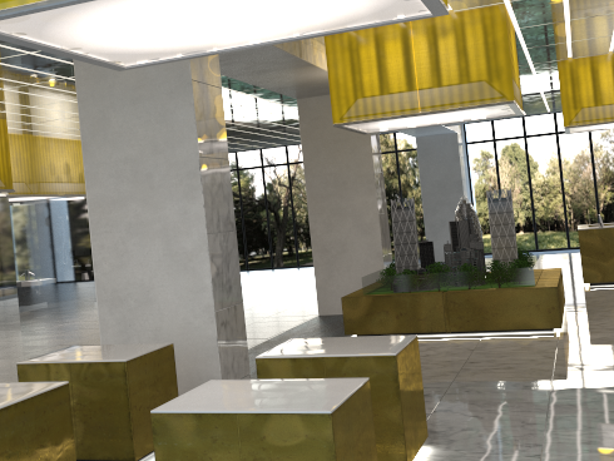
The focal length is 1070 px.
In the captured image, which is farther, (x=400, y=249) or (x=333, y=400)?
(x=400, y=249)

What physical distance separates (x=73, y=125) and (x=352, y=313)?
13970mm

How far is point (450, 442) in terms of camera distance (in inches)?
484

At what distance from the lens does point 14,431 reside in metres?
8.63

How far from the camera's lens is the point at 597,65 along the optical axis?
31490mm

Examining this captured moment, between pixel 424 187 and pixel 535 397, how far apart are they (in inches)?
1388

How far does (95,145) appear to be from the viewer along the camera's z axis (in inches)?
569

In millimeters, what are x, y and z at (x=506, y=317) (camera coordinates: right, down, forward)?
(3361, 1569, 21669)

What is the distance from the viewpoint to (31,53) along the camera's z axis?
1923 cm

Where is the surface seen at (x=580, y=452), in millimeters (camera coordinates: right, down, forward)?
(2433, 2117, 11680)

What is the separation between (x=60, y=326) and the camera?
29.5 metres

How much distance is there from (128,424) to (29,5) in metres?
5.22

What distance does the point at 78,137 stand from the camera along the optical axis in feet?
121

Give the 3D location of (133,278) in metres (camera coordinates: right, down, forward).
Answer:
(-2.22, 0.65, 14.40)

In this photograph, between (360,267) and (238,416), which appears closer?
(238,416)

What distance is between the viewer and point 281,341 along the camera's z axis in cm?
2270

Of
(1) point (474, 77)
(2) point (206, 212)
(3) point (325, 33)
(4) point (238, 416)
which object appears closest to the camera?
(4) point (238, 416)

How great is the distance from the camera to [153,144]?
14.3 meters

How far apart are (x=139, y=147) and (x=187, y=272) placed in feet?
5.80

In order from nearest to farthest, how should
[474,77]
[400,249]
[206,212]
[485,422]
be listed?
[485,422], [206,212], [474,77], [400,249]

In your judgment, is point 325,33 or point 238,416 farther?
point 325,33

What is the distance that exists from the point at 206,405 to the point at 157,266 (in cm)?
634

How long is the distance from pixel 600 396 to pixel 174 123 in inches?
237
